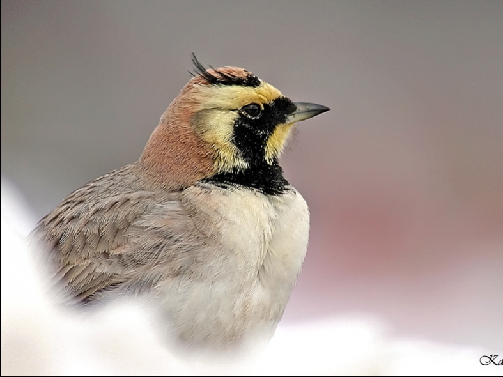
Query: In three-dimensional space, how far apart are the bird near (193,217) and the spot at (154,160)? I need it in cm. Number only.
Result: 2.5
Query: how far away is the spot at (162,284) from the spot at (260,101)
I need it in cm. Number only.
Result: 6.3
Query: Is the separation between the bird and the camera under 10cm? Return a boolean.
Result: False
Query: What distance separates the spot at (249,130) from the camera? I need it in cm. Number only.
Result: 26.1
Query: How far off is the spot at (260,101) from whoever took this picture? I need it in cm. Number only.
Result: 26.2
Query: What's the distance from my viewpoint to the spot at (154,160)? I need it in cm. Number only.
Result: 26.0
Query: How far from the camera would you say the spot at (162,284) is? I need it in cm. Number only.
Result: 23.7
